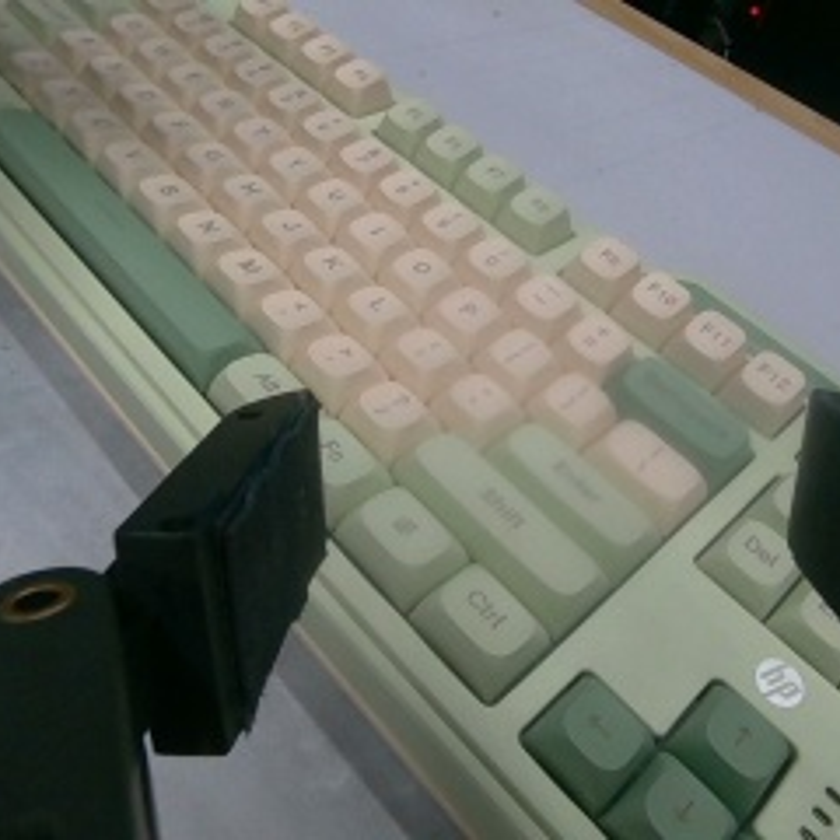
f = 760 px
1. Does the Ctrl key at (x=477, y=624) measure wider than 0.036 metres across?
No.
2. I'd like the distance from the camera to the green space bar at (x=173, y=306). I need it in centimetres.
17.9 centimetres.
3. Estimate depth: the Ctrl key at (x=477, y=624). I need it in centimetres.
14.2 centimetres.
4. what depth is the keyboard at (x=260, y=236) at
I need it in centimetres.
20.5 centimetres.
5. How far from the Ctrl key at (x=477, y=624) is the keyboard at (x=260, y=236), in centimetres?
12.4 centimetres.
